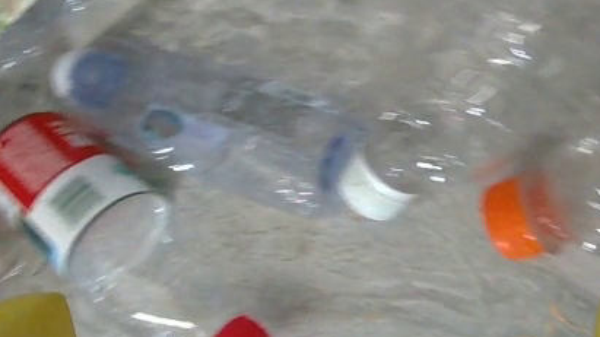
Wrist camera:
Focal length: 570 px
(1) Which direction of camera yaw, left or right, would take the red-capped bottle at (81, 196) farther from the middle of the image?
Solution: right
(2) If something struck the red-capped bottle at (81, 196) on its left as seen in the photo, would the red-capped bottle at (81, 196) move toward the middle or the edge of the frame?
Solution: the middle
